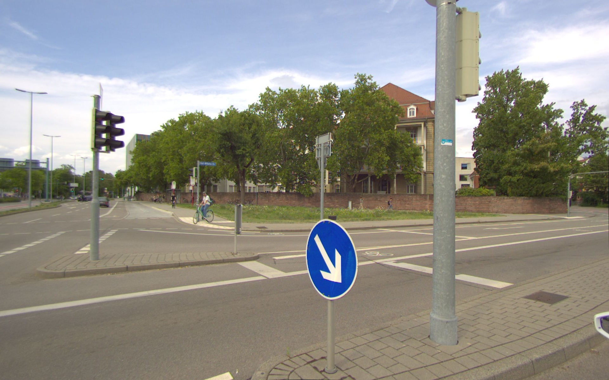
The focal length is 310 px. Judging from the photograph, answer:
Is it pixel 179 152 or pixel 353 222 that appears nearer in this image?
pixel 353 222

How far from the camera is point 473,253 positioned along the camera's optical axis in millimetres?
8574

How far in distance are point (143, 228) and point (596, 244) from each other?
17.0 meters

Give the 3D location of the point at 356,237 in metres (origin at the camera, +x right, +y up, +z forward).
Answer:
(2.03, -1.76, 12.77)

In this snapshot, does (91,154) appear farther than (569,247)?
No

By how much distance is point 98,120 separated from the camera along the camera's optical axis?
21.9 ft

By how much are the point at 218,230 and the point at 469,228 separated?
42.9 ft

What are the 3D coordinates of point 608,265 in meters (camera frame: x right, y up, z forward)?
(6.13, -1.43, 6.34)

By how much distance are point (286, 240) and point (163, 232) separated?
526 cm

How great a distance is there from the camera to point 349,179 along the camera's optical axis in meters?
48.5

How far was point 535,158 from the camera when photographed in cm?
4422

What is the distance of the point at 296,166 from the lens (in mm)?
48922

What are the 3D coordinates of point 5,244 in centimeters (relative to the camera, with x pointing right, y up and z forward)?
(-876, -147, 907)

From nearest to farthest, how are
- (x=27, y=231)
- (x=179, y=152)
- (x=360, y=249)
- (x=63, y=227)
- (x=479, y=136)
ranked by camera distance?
1. (x=360, y=249)
2. (x=27, y=231)
3. (x=63, y=227)
4. (x=479, y=136)
5. (x=179, y=152)

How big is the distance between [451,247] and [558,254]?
2636 millimetres

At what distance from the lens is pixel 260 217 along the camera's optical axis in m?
19.4

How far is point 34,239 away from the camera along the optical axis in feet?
33.3

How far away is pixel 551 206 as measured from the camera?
151 ft

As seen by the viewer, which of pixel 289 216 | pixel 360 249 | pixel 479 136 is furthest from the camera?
pixel 479 136

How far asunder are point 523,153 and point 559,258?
45075mm

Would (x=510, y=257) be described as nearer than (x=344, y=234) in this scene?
Yes

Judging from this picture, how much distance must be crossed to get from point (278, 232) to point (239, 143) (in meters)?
19.6

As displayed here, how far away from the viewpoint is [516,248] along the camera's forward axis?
9.63m
